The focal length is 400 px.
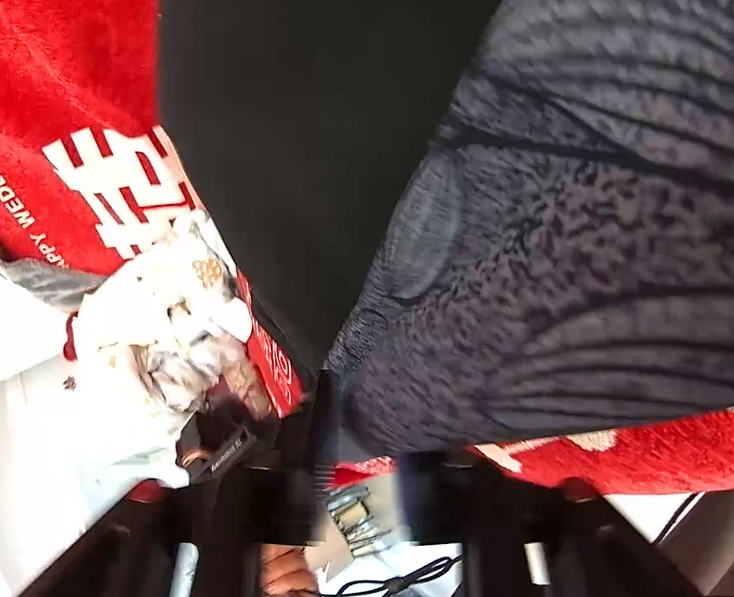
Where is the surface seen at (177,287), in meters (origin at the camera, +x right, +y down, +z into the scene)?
(-0.341, -0.017, 0.654)

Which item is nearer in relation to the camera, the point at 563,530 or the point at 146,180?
the point at 563,530

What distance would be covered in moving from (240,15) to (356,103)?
40 millimetres

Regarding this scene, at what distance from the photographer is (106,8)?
26.6 cm

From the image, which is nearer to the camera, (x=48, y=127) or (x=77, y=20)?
(x=77, y=20)

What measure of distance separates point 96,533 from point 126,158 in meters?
0.60

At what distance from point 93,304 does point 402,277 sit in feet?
2.88

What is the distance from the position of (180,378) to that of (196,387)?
0.05 meters

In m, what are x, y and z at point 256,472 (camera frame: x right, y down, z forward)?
(-0.024, 0.038, 0.077)

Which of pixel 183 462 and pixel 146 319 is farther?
pixel 146 319

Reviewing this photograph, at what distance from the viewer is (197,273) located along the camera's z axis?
2.107 feet

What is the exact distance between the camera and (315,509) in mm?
75

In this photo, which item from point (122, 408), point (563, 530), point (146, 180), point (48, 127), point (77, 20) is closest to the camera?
point (563, 530)

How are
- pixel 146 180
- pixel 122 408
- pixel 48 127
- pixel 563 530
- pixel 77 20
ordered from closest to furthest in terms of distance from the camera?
pixel 563 530 → pixel 77 20 → pixel 48 127 → pixel 146 180 → pixel 122 408

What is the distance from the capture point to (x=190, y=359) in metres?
0.79

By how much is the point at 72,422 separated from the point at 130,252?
276.5 cm

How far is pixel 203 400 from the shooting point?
0.86 metres

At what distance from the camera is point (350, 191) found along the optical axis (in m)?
0.09

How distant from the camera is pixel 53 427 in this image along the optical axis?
7.479 ft

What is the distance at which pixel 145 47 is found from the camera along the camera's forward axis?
0.34 m

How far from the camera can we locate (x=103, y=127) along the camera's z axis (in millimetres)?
427

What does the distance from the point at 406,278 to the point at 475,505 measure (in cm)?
5.1

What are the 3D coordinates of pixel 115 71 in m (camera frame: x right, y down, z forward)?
(-0.310, -0.276, 0.354)
